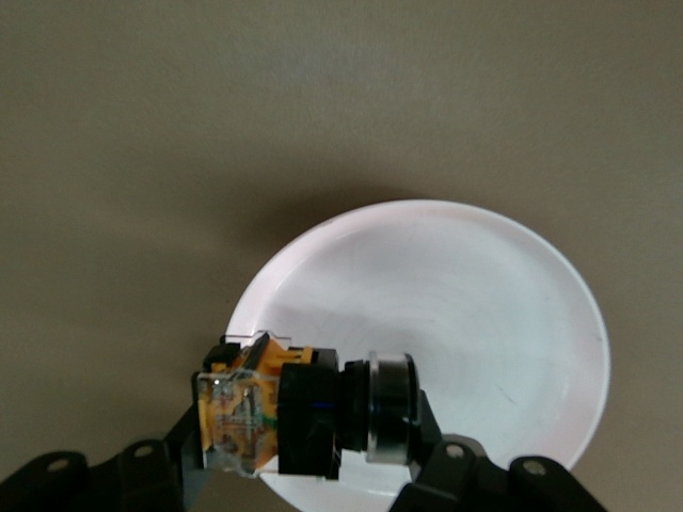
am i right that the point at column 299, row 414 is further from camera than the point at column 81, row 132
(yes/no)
No.
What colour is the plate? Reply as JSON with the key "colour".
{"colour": "white"}
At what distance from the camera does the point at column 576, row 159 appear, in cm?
Around 18.6 cm.
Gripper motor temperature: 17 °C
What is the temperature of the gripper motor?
The gripper motor is at 17 °C.
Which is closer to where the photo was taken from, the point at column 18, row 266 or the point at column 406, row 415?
That would be the point at column 406, row 415.
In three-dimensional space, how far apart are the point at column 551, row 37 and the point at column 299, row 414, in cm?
Approximately 17.9 cm.
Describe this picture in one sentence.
A black gripper holds a push-button-like part with a clear and orange housing near a white plate on a plain brownish surface.
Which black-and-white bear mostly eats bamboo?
The giant panda
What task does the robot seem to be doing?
Moving a part to or from a plate
